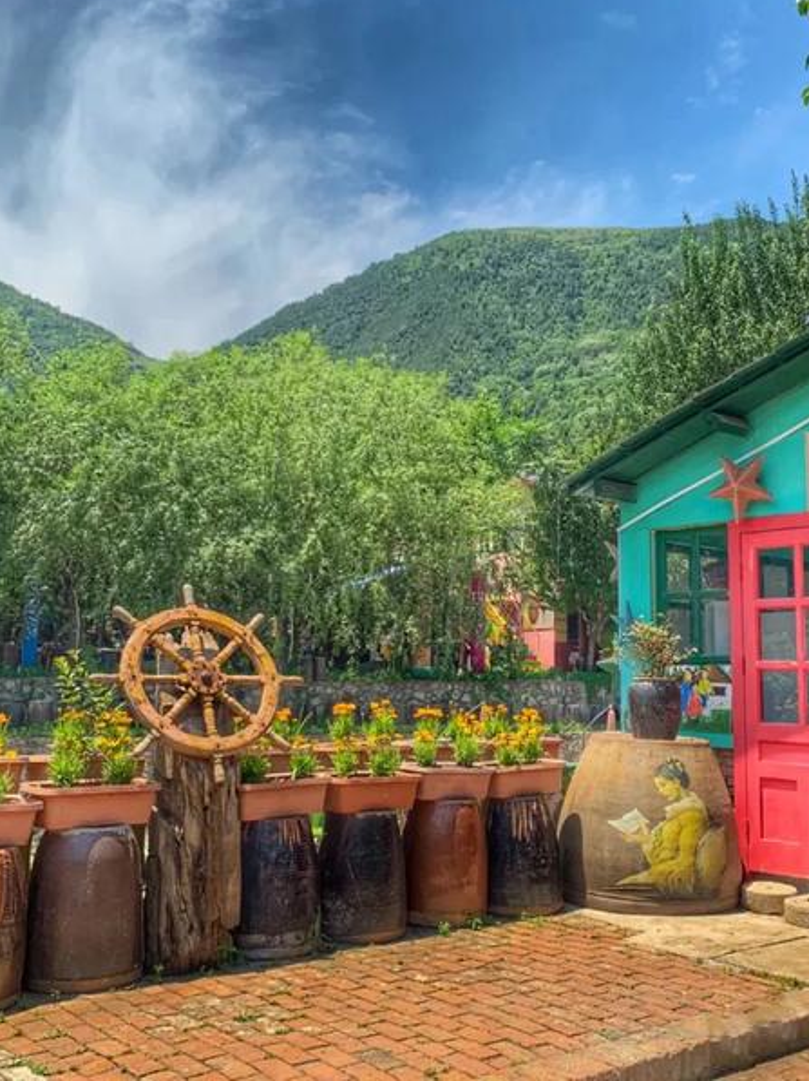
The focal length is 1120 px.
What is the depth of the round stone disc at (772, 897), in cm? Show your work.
Opposite edges: (742, 887), (797, 893)
Physical span ≈ 34.2 cm
Span in pixels = √((797 − 742)² + (893 − 887)²) = 55 px
Distance = focal length × physical span ÷ span in pixels = 1120 × 34.2 ÷ 55 = 696.4 cm
